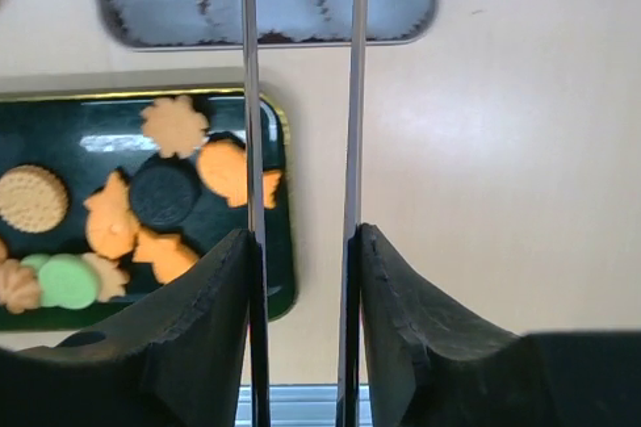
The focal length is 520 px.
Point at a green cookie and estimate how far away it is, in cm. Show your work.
Pixel: (68, 280)
Edges: (38, 282), (99, 282)
Apparent size = 99 - 38 = 61 px
Physical size ≈ 4.6 cm
Distance = focal length · physical size / apparent size = 520 · 4.6 / 61 = 39.2 cm
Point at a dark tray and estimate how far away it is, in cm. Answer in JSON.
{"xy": [78, 135], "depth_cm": 35.1}
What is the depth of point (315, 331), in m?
0.427
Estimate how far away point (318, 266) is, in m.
0.402
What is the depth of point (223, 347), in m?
0.094
